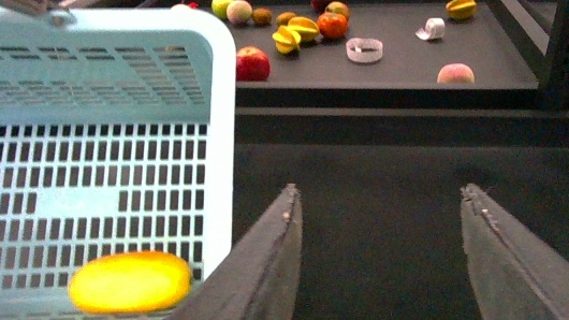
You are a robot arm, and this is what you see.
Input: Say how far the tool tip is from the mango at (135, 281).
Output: 37.0cm
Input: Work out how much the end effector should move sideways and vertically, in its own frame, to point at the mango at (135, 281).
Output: 19.1cm to the left / 26.6cm down
